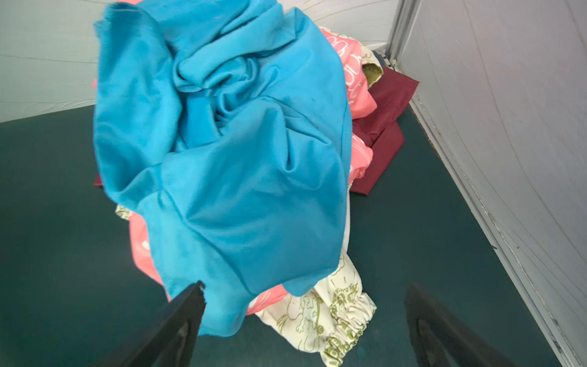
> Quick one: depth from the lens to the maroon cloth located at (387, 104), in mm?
373
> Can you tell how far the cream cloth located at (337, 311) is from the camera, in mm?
241
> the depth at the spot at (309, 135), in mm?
207
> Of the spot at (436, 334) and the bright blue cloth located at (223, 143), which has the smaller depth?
spot at (436, 334)
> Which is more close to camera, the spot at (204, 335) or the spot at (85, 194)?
spot at (204, 335)
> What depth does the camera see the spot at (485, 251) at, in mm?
284
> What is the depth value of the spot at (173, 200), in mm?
165
